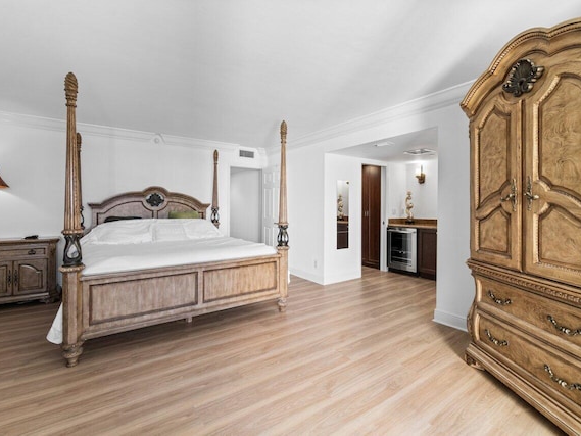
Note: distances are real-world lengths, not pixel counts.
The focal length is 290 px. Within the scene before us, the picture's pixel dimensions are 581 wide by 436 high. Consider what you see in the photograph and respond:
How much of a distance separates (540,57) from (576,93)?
0.34 m

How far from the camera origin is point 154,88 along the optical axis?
3207mm

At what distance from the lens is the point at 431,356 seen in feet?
8.19

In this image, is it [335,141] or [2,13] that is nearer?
[2,13]

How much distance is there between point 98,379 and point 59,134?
3.79 metres

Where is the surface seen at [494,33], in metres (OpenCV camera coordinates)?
(1.55, -1.41, 2.24)

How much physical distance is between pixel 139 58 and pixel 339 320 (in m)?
3.28

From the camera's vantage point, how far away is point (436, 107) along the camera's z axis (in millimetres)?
3251

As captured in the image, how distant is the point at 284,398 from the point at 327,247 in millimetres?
3112

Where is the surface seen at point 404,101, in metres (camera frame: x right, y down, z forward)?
(1.35, -1.37, 3.45)

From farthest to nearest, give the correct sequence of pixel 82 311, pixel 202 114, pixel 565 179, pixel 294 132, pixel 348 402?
pixel 294 132
pixel 202 114
pixel 82 311
pixel 348 402
pixel 565 179

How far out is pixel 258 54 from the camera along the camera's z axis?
2.57m

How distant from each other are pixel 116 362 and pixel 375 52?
339cm

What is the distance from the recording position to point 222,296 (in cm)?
312

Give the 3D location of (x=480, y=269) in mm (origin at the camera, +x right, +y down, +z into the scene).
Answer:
(1432, 385, 2217)

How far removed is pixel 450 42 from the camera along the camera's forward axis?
7.76 ft

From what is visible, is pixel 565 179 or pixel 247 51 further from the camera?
pixel 247 51

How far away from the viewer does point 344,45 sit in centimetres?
244

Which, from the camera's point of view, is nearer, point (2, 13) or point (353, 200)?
point (2, 13)

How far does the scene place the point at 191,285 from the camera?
292cm

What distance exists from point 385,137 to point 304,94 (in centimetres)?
123

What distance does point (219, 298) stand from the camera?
10.2 ft

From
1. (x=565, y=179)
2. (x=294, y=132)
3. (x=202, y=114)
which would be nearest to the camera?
(x=565, y=179)
